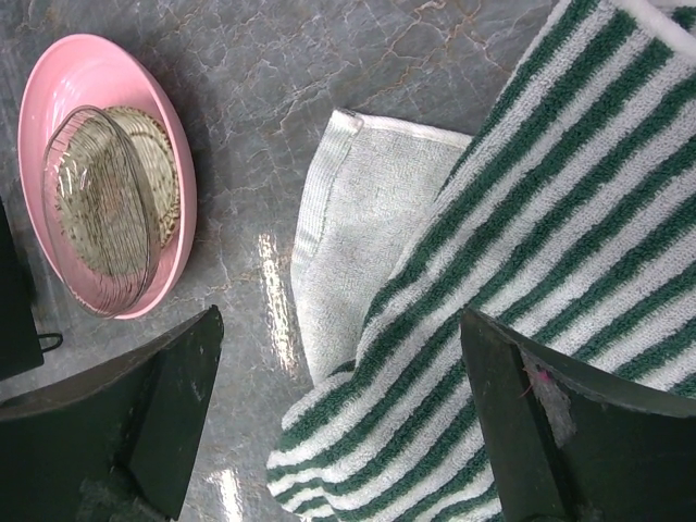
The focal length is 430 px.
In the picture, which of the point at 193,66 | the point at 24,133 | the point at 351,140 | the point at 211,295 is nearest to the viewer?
the point at 351,140

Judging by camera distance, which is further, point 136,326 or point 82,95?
point 136,326

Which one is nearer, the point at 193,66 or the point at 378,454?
the point at 378,454

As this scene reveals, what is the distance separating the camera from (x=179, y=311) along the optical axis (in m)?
0.33

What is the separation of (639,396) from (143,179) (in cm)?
27.5

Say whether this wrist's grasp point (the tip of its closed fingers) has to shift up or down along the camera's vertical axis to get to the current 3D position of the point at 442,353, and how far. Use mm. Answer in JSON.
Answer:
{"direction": "down", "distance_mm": 21}

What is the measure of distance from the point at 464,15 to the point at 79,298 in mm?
338

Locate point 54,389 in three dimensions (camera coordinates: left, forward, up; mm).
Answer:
(57, 82, -25)

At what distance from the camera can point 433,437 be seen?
184mm

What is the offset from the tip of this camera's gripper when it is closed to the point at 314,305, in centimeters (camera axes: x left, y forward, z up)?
(1.4, 7.2, -0.2)

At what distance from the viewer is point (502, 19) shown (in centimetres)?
18.0

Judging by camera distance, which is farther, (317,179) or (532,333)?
(317,179)

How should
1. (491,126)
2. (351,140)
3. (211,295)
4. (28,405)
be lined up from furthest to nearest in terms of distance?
(211,295)
(351,140)
(491,126)
(28,405)

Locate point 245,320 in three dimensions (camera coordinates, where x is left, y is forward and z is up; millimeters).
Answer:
(70, 294, -40)

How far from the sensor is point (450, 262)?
0.609 feet

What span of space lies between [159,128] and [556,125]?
8.70 inches

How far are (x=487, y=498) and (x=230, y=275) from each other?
0.20 m

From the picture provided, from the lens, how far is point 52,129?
33.9cm

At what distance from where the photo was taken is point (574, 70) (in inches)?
6.08

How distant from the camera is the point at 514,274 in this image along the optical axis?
0.590ft

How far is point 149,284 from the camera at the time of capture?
28.1 centimetres

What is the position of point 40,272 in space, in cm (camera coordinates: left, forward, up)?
(31.0, 42.8, -1.1)

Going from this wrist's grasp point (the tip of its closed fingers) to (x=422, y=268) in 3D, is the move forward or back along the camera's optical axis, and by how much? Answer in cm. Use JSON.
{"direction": "forward", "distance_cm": 4.5}

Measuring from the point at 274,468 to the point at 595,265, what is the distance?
212 millimetres

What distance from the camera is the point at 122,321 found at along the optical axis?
37.1 cm

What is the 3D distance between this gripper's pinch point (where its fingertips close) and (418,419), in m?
0.07

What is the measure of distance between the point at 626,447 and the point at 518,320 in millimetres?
127
